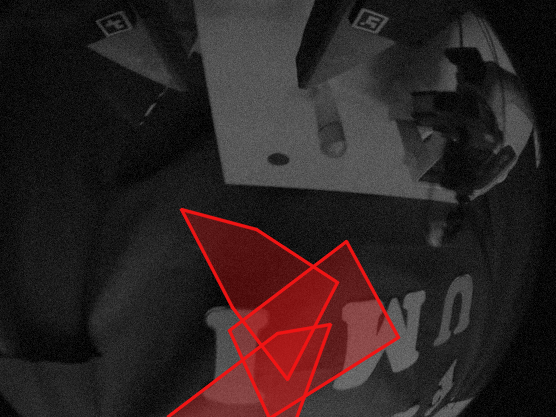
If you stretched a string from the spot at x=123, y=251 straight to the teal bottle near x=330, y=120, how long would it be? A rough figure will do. approximately 700 mm
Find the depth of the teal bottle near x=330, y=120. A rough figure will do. approximately 343 mm
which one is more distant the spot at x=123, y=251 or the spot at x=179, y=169 the spot at x=179, y=169
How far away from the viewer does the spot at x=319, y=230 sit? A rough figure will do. approximately 766 mm
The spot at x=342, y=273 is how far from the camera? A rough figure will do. approximately 725 mm
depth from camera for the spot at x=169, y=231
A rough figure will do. approximately 725 mm
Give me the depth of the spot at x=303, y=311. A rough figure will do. approximately 676 mm
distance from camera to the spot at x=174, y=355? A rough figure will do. approximately 591 mm
